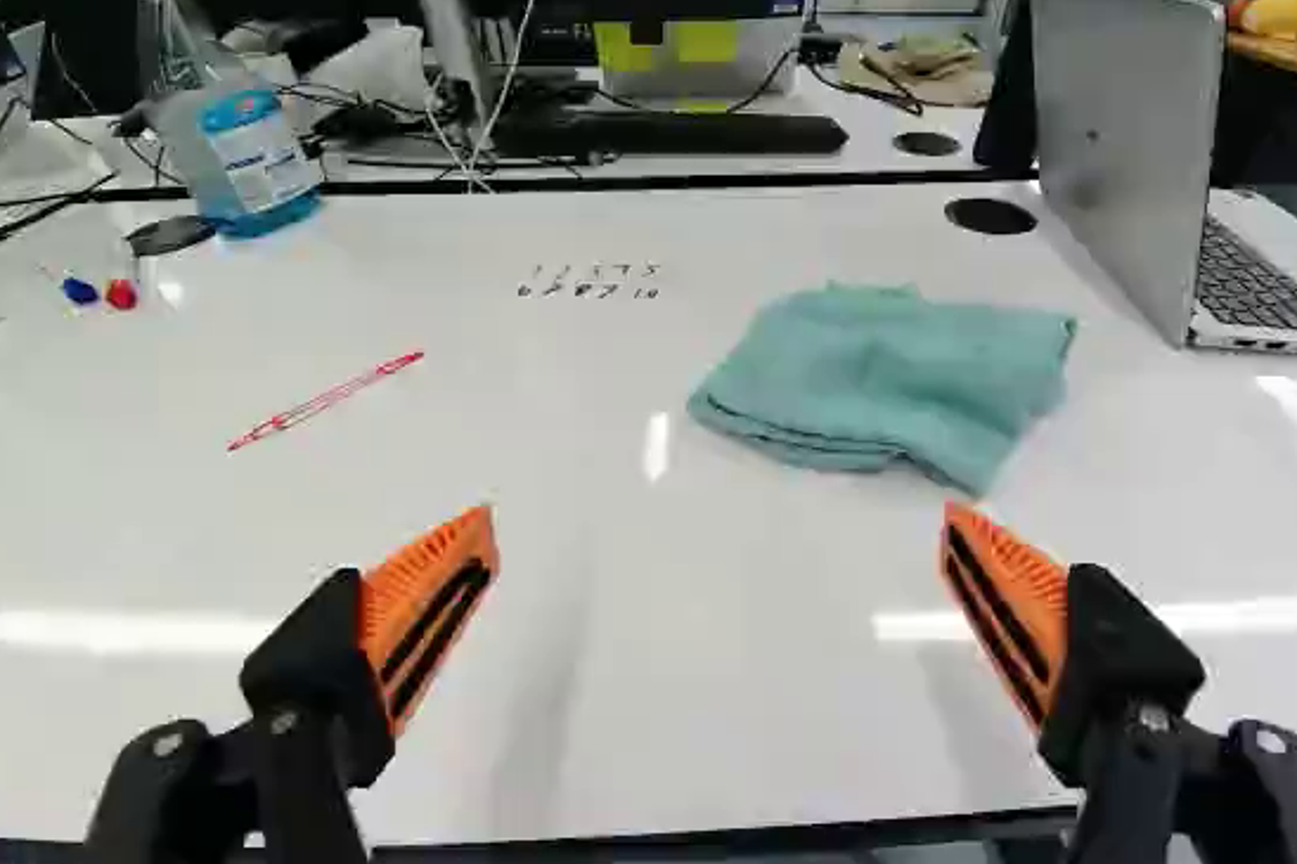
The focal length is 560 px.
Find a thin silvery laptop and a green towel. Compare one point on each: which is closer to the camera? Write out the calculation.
Thin silvery laptop: at (1127, 117), depth ≈ 38.7 cm
Green towel: at (891, 377), depth ≈ 32.3 cm
Depths: 32.3 < 38.7
Answer: green towel
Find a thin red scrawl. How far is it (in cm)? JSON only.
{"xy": [327, 401], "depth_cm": 35.1}
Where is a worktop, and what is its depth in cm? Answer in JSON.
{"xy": [595, 590], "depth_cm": 25.3}
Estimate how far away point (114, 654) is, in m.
0.23
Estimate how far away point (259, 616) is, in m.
0.24
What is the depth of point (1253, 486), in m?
0.30
